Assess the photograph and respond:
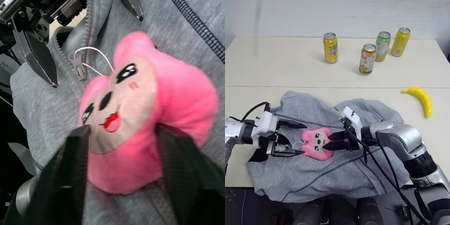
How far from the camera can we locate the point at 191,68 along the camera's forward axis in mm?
94

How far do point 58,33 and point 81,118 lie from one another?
105mm

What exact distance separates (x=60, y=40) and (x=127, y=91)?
13.0 centimetres

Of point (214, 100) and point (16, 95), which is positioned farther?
point (16, 95)

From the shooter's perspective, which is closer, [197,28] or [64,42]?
[197,28]

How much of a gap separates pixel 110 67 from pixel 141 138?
100mm

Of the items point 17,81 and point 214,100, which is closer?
point 214,100

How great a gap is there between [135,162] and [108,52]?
4.57 inches

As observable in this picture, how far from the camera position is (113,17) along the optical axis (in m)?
0.17

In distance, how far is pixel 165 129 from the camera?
84 millimetres

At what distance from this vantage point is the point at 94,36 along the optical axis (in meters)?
0.17

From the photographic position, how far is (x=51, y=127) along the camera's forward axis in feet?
0.56

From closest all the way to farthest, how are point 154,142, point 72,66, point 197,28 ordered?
point 154,142 < point 197,28 < point 72,66

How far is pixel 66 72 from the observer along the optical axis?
177mm

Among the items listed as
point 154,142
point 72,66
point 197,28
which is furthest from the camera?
point 72,66

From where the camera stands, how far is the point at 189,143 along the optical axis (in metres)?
0.08

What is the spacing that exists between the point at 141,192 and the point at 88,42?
5.35 inches

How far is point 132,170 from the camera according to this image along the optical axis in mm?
95

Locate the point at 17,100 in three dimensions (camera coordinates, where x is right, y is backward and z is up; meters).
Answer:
(-0.119, -0.224, 0.015)

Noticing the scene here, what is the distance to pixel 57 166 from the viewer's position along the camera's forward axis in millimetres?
68

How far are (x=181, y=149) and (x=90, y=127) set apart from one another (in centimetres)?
5.0

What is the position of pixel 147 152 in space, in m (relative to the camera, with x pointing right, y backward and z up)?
(0.016, -0.090, -0.020)

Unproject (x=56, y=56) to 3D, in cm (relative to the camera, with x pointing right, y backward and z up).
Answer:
(-5.4, -17.4, 5.4)
